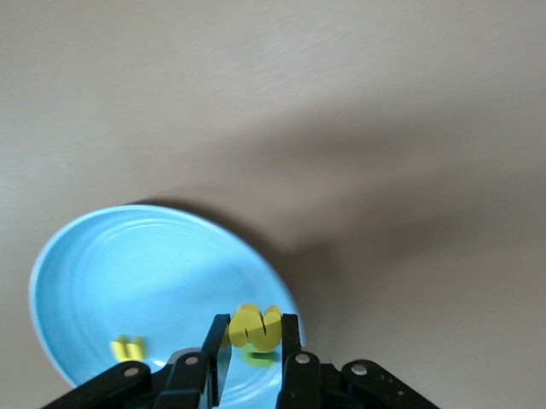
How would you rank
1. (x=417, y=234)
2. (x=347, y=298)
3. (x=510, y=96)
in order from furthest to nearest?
(x=347, y=298), (x=417, y=234), (x=510, y=96)

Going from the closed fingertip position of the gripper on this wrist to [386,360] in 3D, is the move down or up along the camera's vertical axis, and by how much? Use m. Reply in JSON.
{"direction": "down", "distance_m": 0.050}

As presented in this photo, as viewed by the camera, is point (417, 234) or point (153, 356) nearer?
point (417, 234)

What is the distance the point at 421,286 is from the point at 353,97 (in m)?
0.13

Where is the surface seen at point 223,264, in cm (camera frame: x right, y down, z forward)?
(-3.5, 3.8, 22.4)

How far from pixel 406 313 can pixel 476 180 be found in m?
0.10

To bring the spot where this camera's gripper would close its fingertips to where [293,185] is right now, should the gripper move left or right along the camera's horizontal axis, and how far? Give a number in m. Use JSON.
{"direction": "right", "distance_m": 0.021}

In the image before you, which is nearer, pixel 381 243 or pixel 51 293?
pixel 381 243

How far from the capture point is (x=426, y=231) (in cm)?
20.8

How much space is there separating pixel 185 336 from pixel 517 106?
0.26 meters

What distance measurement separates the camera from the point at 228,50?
0.19m

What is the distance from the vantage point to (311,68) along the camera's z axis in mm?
186

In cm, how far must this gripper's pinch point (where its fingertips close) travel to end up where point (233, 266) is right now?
6.6

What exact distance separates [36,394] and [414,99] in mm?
396

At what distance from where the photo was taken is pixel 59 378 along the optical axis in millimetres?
292

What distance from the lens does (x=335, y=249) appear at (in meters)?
0.22

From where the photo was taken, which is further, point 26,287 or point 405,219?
point 26,287

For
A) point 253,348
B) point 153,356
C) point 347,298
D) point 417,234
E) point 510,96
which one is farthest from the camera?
point 153,356

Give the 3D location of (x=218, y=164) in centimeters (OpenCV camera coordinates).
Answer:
(-3.6, -2.8, 21.0)

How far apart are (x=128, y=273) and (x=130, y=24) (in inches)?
6.46

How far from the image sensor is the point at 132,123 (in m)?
0.21

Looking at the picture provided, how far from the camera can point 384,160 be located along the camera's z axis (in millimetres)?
197

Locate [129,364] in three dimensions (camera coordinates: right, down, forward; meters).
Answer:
(-0.049, 0.053, 0.110)

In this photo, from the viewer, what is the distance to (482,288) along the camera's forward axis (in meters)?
0.22

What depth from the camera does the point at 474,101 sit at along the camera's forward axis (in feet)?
0.59

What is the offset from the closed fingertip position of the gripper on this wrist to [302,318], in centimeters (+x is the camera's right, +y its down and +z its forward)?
(3.0, 1.8, 7.5)

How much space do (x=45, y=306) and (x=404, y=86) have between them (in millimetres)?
282
